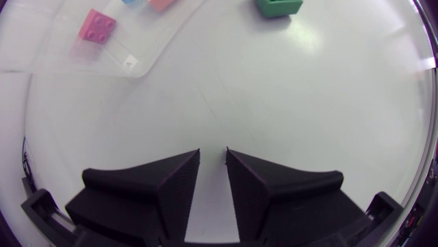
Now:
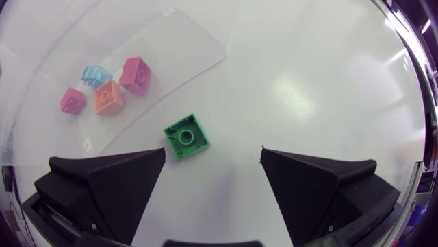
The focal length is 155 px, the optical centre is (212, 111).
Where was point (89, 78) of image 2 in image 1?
out of view
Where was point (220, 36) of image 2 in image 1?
out of view
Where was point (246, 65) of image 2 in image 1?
out of view
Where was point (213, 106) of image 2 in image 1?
out of view
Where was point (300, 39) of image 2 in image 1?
out of view
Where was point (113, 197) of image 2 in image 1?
on the gripper
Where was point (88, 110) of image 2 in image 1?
[121, 27]
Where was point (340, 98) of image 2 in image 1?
out of view
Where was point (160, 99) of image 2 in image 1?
out of view
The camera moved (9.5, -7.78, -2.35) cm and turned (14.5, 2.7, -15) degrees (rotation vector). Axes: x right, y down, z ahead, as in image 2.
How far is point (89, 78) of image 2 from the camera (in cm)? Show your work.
In image 1: out of view, so can't triangulate
Depth by eye ≈ 14.5 cm
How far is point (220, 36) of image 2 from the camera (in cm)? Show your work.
In image 1: out of view, so can't triangulate
Depth by eye ≈ 18.5 cm
